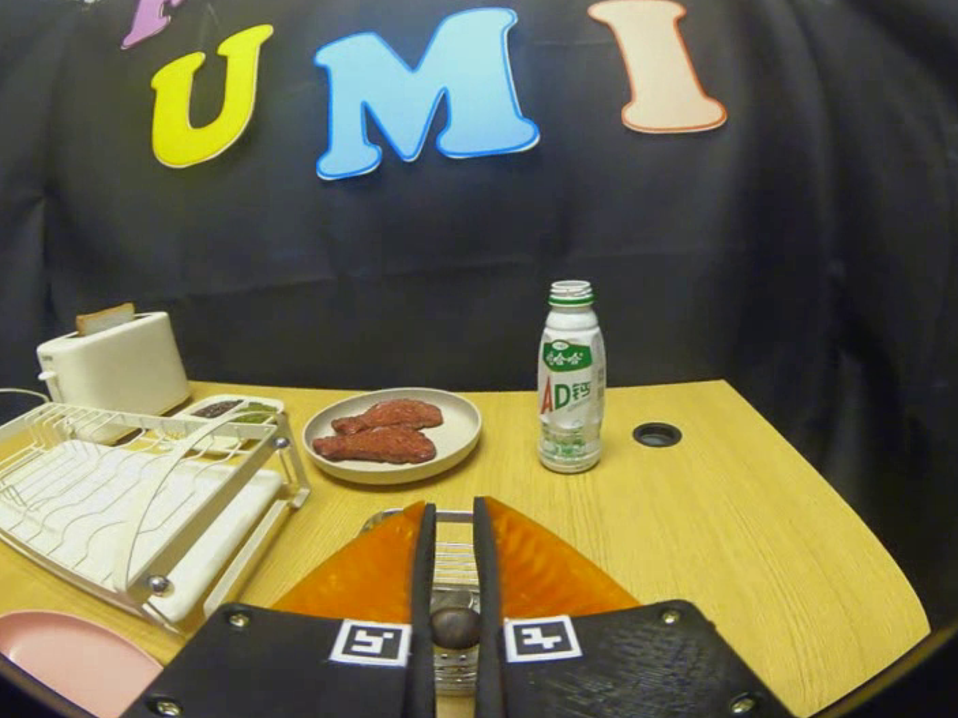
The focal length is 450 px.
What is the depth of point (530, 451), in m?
0.426
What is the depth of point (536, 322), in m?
0.603
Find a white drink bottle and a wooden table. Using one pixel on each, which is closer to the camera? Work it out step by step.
White drink bottle: pixel (571, 378), depth: about 35.1 cm
Wooden table: pixel (747, 555), depth: about 22.0 cm
Depths: 22.0 < 35.1
Closer: wooden table
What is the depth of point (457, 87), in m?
0.549
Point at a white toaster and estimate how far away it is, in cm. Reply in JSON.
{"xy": [113, 361], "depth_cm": 45.3}
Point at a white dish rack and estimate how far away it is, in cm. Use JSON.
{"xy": [120, 487], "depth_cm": 32.2}
